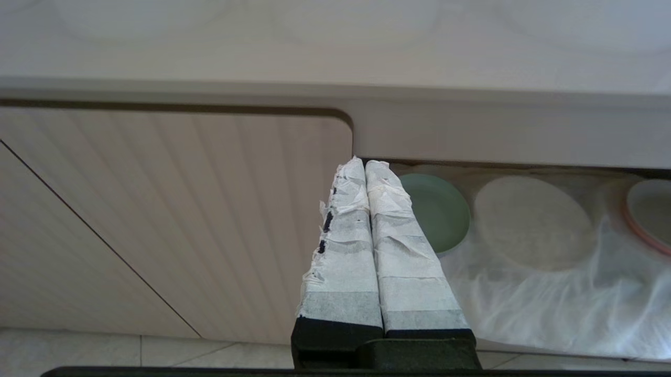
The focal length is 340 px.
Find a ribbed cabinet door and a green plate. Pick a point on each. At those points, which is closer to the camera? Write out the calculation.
Ribbed cabinet door: pixel (183, 220), depth ≈ 48.3 cm
Green plate: pixel (441, 211), depth ≈ 73.1 cm
Depths: 48.3 < 73.1
Answer: ribbed cabinet door
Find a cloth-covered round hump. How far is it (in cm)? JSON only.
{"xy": [531, 222], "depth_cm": 71.7}
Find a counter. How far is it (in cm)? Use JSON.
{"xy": [335, 47], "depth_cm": 34.7}
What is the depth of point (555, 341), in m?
0.73
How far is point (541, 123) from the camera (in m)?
0.33
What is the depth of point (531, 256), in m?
0.67
